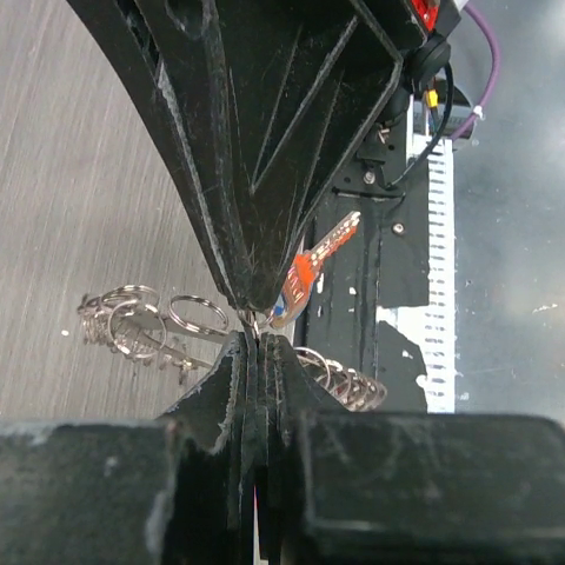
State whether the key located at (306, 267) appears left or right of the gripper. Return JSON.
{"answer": "right"}
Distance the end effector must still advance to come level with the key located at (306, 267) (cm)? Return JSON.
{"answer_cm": 2.8}
